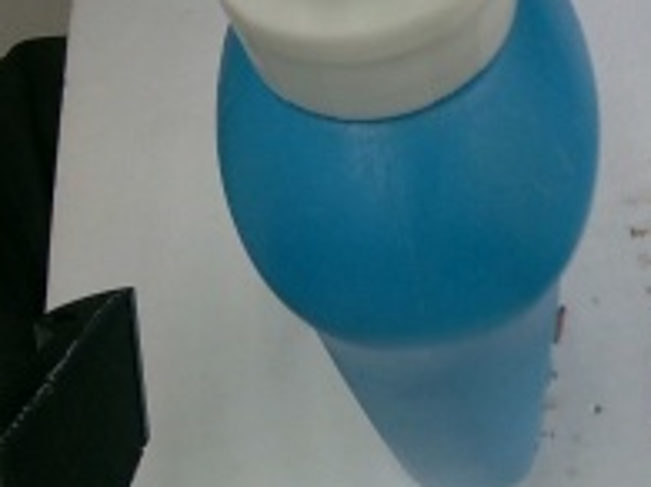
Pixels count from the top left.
Please report the distance between the lens and point (x=188, y=315). Give it in metres.
Answer: 0.276
How far does point (x=188, y=315) sit from point (x=262, y=348)? Give it in metres.
Answer: 0.033
Is it point (x=645, y=71) or point (x=535, y=21) that's closer to the camera?
Answer: point (x=535, y=21)
